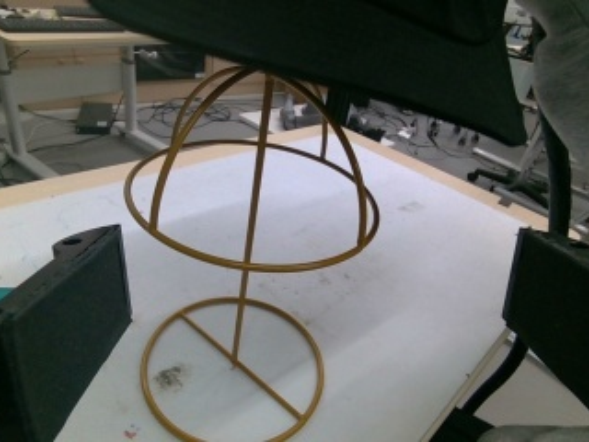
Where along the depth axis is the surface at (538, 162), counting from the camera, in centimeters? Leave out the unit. 273.3
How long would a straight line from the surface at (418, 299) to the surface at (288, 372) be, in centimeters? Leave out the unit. 19.8
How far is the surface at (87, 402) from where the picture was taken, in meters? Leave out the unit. 0.301
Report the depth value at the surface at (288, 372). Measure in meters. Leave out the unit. 0.357
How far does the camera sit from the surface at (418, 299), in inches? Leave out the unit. 18.8
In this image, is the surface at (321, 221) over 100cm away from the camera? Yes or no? No
